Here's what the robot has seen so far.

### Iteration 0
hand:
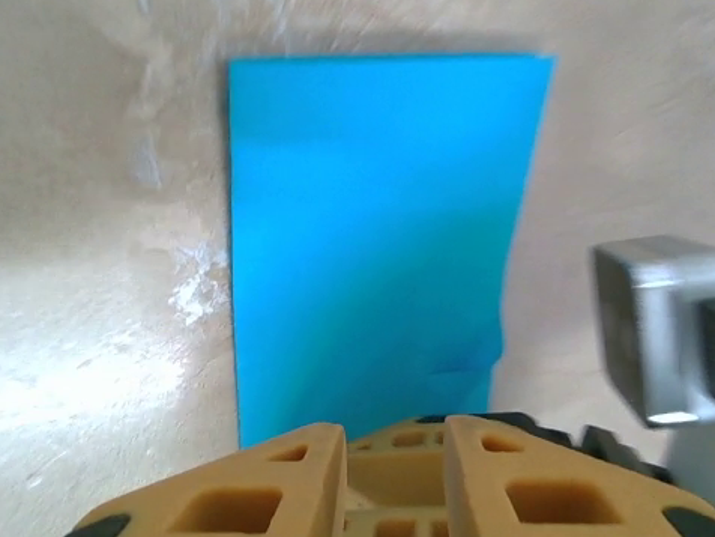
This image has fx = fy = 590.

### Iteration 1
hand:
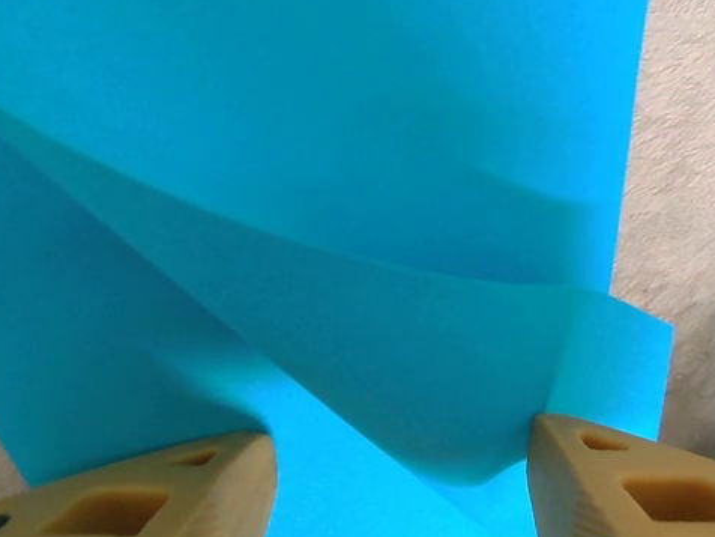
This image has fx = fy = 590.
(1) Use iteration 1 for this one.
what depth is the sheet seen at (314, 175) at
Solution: Somewhere near 0.073 metres.
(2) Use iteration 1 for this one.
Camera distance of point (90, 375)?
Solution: It's about 0.075 metres away.
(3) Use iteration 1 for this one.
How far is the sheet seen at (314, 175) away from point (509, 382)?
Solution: About 0.050 metres, straight-line.
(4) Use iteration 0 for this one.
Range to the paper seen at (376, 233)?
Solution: I'd estimate 0.155 metres.
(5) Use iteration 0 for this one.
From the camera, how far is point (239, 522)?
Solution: I'd estimate 0.076 metres.
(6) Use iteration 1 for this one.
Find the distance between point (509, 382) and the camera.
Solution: I'd say 0.099 metres.
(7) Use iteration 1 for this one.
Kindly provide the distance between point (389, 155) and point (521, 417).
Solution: I get 0.055 metres.
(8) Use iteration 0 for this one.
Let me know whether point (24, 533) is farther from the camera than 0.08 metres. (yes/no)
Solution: yes
